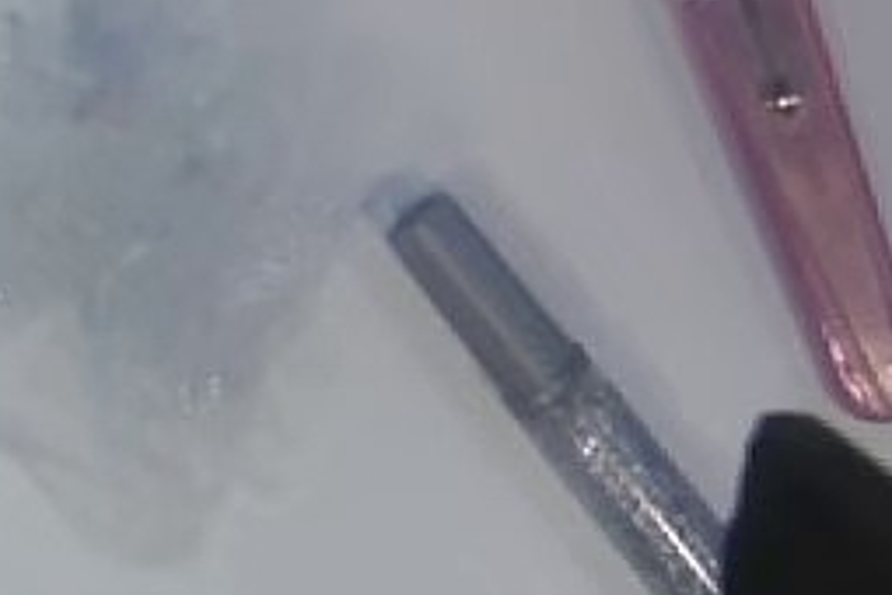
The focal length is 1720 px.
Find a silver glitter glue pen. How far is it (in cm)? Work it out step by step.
Location: (578, 421)
Edges: (544, 451), (618, 393)
Size in pixels = sqrt((618 - 544)^2 + (451 - 393)^2) = 94 px
Actual size ≈ 1.4 cm
Distance = focal length * actual size / size in pixels = 1720 * 1.4 / 94 = 25.6 cm
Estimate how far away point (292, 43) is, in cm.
25.3
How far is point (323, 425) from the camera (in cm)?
25.6
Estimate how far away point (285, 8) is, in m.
0.25
